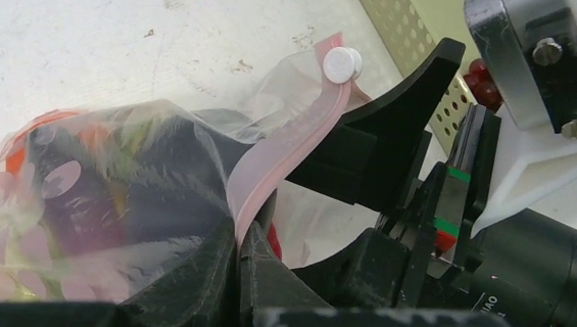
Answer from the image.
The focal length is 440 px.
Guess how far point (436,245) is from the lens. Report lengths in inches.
5.2 inches
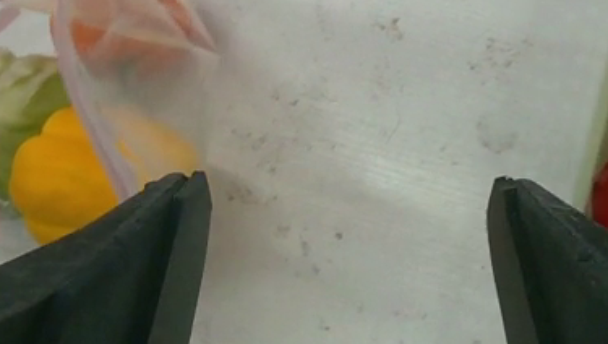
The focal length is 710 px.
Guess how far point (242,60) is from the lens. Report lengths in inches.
17.6 inches
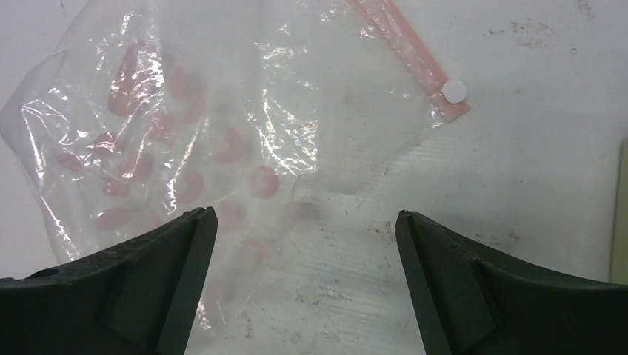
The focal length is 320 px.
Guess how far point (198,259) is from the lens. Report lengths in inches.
5.1 inches
